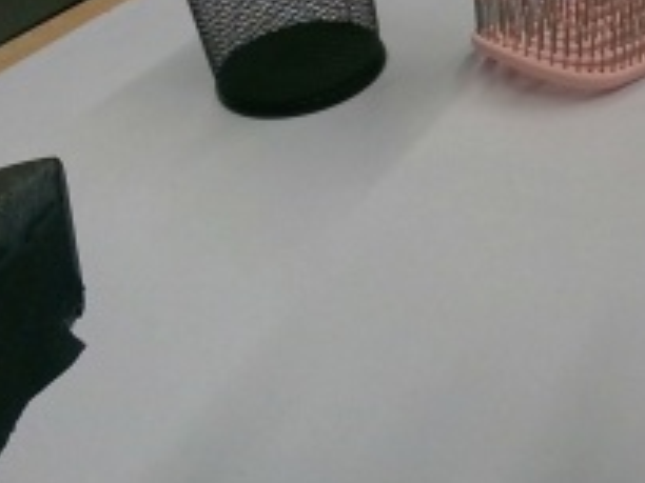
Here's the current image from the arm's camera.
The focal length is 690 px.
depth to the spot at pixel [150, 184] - 28.7 centimeters
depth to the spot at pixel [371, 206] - 24.5 centimeters
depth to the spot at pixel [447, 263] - 21.6 centimeters
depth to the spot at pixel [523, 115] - 26.8 centimeters
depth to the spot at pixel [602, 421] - 16.5 centimeters
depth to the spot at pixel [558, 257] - 20.7 centimeters
